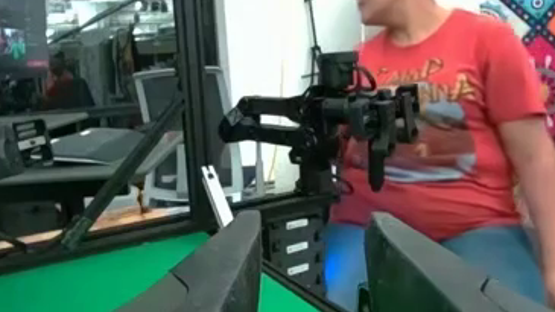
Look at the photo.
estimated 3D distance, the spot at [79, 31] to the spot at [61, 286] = 3.2m.
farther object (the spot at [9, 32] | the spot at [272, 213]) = The spot at [9, 32].
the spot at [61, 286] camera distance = 0.6m.
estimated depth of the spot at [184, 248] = 0.8m.
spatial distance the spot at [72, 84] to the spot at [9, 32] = 2.2m.
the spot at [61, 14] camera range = 3.3m.
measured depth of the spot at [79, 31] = 3.4m.
